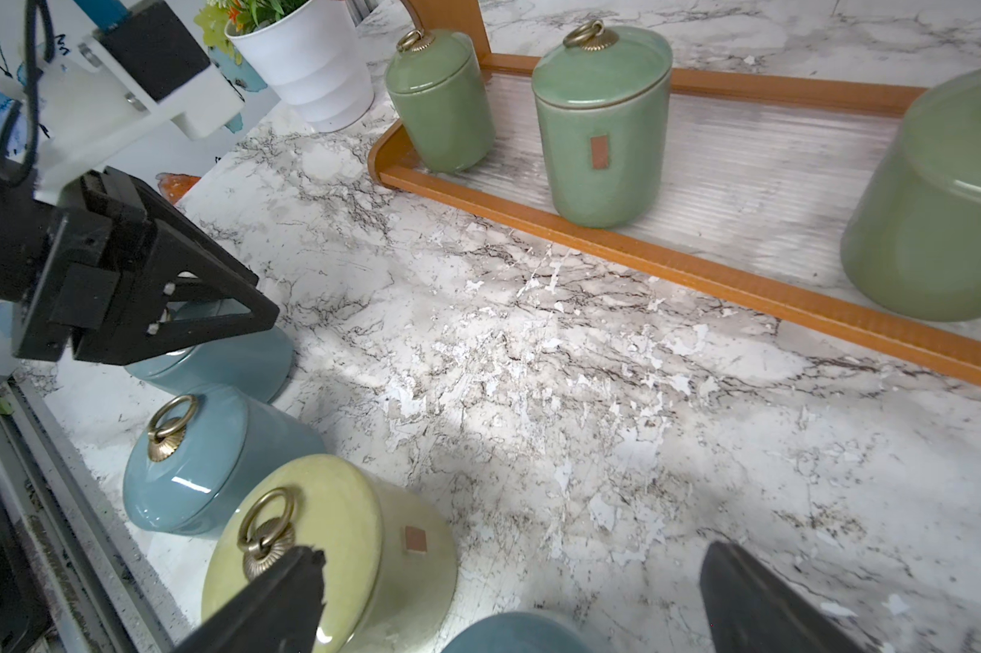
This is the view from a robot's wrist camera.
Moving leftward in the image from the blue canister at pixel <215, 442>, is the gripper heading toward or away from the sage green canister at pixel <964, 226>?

away from

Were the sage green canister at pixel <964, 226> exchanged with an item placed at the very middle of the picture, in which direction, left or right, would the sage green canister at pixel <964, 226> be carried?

left

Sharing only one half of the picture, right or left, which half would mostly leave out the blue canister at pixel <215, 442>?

right

